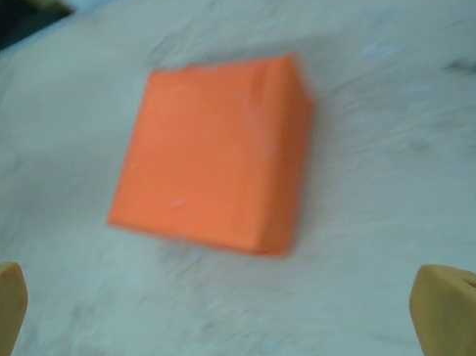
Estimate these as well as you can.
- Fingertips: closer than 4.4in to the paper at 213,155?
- No.
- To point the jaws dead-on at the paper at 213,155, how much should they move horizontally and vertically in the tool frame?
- 0.2in to the left, 2.8in down.
